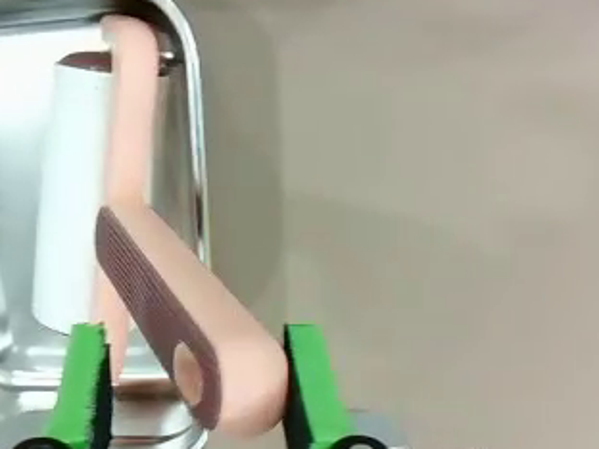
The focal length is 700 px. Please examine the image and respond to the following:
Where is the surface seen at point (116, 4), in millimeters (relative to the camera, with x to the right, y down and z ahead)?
(-64, -79, 234)

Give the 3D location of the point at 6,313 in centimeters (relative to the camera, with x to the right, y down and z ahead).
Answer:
(-13.1, 4.2, 29.4)

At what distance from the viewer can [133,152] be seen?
0.212 meters

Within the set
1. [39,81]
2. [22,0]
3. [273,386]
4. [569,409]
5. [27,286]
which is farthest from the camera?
[569,409]

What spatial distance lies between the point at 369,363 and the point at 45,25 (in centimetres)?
20.1

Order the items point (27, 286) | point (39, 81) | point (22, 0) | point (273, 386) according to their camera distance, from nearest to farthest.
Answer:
point (273, 386) → point (22, 0) → point (39, 81) → point (27, 286)

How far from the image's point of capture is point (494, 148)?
0.930 feet

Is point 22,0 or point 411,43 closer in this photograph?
point 22,0

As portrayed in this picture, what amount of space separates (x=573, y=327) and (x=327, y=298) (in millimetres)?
119

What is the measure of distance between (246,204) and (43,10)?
11.3cm

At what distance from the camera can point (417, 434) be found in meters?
0.321

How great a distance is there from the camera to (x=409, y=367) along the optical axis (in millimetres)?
310

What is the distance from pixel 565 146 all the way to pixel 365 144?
88 mm

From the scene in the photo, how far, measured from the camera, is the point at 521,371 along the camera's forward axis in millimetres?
314

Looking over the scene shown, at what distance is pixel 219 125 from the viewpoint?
27.5 cm

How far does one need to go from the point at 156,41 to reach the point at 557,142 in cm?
17.1

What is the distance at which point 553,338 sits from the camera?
0.310 m

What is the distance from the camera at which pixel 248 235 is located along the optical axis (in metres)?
0.288

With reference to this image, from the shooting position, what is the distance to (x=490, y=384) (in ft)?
1.035

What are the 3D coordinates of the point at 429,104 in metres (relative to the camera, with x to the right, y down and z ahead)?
(0.053, -0.048, 0.277)

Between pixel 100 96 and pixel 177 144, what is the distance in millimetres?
39

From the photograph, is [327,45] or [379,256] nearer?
[327,45]

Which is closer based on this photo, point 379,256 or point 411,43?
point 411,43
